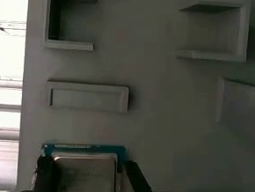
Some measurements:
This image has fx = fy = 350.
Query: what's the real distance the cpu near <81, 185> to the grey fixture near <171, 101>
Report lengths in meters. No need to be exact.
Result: 0.12 m
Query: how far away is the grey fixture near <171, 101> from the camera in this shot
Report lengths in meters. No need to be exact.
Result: 0.26 m
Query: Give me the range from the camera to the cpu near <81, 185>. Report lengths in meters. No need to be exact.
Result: 0.16 m
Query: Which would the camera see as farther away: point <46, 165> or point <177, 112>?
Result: point <177, 112>
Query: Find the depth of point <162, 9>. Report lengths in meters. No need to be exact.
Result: 0.25 m
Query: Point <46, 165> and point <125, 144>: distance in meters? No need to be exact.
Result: 0.12 m
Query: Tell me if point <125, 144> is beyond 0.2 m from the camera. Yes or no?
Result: yes
